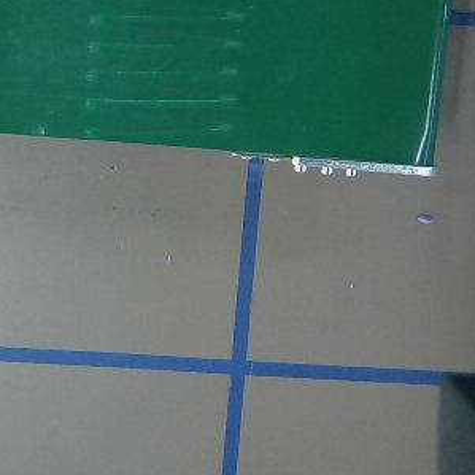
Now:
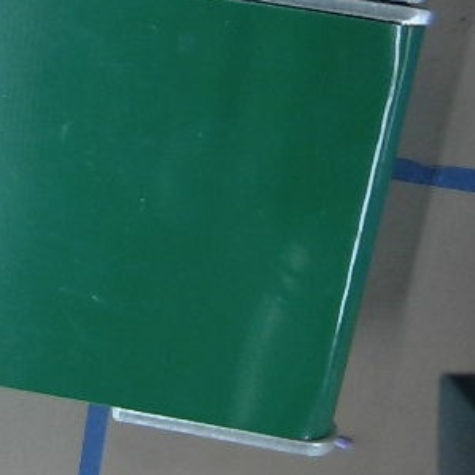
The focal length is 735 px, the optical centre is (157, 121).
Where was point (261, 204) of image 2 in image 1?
[378, 8]
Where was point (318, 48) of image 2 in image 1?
out of view
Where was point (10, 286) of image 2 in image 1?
[221, 80]
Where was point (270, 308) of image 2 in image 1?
[389, 77]
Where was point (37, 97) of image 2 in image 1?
out of view
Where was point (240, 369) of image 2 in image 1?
[374, 121]
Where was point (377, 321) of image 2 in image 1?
[440, 126]
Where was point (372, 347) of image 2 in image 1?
[439, 146]
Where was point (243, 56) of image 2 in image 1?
out of view
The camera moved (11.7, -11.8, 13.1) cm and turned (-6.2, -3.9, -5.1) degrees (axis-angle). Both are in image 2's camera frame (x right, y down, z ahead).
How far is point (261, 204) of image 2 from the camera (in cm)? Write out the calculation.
Same point in image 1: (378, 8)
Lens distortion: small
With the camera's turn undone = (378, 8) rotated by (6.2, 3.9, 5.1) degrees = (453, -55)
Shift in y = -55 − 204 = -259 px
Pixels from centre = -55 − 121 = -176 px
Depth = (focal length × move down − pixels from centre × move ahead) / shift = (735 × (-11.8) − (-176) × 13.1) / (-259) = (-8673 − (-2305.6)) / (-259) = -6367.4 / (-259) = 24.6 cm
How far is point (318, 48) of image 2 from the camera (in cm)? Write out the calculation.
Same point in image 1: out of view, so can't triangulate
Estimated depth ≈ 23.5 cm
